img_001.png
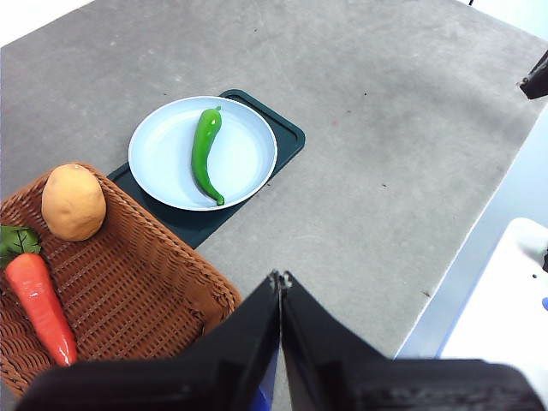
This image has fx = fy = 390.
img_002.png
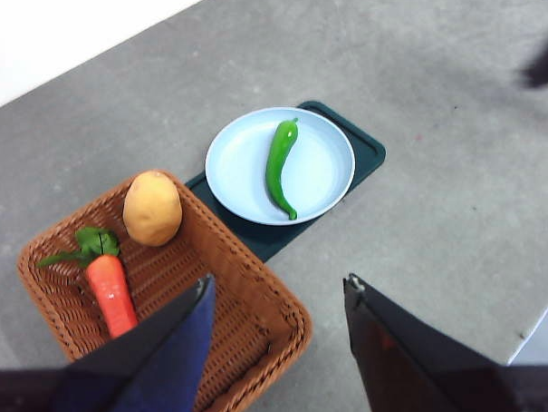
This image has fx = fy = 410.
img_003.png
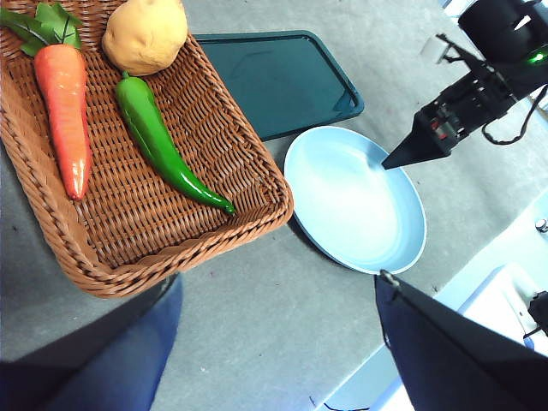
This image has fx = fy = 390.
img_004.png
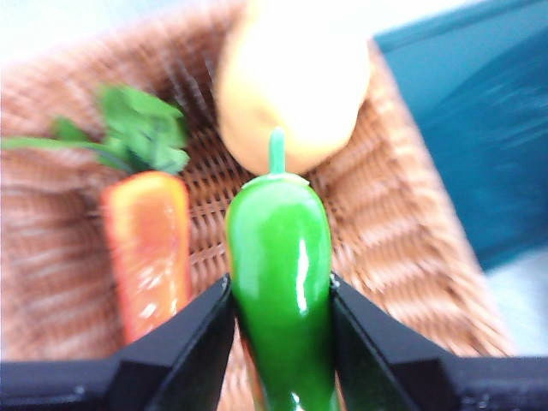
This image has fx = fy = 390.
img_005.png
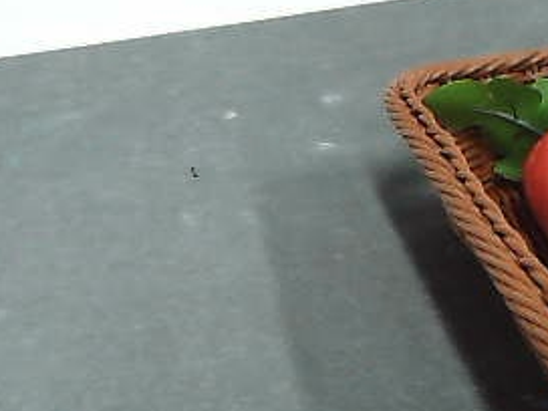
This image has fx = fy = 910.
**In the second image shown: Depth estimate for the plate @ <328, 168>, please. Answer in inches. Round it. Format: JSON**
{"value_in": 23}

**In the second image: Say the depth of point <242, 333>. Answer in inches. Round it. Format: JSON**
{"value_in": 18}

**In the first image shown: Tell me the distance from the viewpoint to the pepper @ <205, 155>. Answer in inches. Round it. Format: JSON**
{"value_in": 22}

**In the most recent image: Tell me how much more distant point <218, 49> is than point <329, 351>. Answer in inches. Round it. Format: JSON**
{"value_in": 14}

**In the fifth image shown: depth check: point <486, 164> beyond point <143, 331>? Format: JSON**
{"value": true}

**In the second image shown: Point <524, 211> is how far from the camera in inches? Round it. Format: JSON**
{"value_in": 21}

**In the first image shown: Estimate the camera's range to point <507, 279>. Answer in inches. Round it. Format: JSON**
{"value_in": 19}

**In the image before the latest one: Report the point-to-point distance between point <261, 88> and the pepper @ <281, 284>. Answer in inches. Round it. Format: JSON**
{"value_in": 4}

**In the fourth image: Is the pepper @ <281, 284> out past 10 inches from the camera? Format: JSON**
{"value": false}

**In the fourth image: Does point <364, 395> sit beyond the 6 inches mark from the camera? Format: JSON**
{"value": false}

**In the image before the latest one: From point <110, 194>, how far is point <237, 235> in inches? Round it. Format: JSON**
{"value_in": 4}

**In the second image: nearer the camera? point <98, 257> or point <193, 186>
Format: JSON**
{"value": "point <98, 257>"}

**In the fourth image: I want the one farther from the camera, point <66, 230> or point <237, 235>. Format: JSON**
{"value": "point <66, 230>"}

